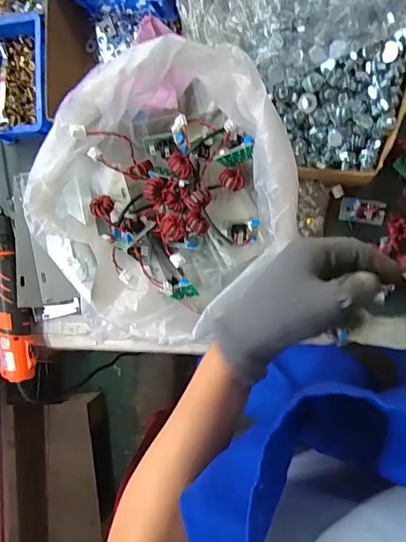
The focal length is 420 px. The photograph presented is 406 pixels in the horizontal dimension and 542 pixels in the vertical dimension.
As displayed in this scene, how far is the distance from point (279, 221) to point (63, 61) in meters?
0.359

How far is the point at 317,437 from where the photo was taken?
28.3 cm

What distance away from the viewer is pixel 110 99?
41.2cm

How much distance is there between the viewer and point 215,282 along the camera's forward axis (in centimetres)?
50.1

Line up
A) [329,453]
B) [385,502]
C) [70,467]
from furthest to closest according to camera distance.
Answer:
[70,467] → [329,453] → [385,502]

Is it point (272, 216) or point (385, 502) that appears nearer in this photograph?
point (385, 502)

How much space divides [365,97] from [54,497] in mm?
1376

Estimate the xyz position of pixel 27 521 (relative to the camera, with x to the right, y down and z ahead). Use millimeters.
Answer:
(-555, 791, 1284)

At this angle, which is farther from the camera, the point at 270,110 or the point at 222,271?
the point at 222,271

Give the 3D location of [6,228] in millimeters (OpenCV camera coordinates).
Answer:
(-277, -60, 588)

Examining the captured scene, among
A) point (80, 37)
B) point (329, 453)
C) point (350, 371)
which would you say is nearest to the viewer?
point (329, 453)

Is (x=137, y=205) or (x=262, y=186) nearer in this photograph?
(x=262, y=186)

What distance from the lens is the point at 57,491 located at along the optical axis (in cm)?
129.0

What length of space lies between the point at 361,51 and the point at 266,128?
0.162 metres

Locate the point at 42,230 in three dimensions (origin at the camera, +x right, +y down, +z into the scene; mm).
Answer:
(-170, -43, 442)

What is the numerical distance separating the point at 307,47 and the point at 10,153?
1.391 ft

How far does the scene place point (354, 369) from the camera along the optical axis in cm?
38.1

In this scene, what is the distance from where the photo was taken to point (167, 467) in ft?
1.007

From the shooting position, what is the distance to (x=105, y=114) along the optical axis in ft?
1.387

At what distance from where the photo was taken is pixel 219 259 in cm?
50.1

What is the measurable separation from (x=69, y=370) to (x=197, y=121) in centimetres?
100.6

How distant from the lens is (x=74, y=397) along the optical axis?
1.300 meters

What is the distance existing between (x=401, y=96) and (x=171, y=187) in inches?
10.32
